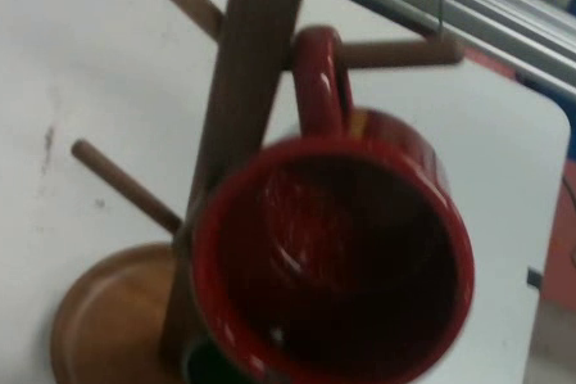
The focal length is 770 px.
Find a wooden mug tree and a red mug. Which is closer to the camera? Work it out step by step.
Wooden mug tree: at (128, 319), depth: about 49.5 cm
Red mug: at (334, 270), depth: about 36.2 cm
Depths: 36.2 < 49.5
Closer: red mug
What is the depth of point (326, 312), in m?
0.353
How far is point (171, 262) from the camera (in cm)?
52.3
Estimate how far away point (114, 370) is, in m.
0.476
